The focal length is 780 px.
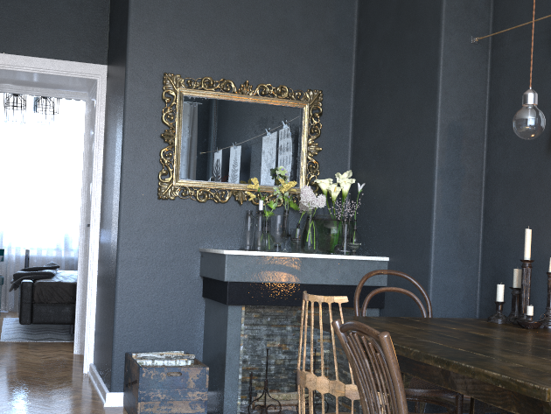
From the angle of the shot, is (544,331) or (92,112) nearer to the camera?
(544,331)

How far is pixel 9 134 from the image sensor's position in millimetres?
9876

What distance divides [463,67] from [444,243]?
0.94 meters

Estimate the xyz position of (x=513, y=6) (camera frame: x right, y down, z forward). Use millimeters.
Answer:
(1225, -1028, 4060)

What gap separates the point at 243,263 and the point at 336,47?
1.71 metres

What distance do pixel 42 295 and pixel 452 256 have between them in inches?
179

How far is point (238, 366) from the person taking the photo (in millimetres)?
4295

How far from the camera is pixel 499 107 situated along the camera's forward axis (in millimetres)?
4116

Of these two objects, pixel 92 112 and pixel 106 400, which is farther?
pixel 92 112

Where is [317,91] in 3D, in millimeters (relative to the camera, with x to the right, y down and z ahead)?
(268, -745, 5063)

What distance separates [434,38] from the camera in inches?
166

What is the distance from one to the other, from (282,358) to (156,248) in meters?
1.07

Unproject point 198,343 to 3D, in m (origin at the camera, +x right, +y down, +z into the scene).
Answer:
(-0.48, 0.85, 4.79)

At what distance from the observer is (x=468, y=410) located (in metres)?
3.64

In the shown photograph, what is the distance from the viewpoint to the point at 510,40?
13.4 feet

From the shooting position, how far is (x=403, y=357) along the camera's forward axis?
9.35ft

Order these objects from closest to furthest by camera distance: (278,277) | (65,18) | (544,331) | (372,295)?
(544,331) → (372,295) → (278,277) → (65,18)

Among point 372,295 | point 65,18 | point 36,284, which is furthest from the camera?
point 36,284

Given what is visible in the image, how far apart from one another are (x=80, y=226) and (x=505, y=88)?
3898mm

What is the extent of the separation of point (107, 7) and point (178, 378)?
3009mm

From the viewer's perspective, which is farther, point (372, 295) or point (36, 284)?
point (36, 284)

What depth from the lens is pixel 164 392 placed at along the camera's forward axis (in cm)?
412

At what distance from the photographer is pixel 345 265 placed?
14.6 feet
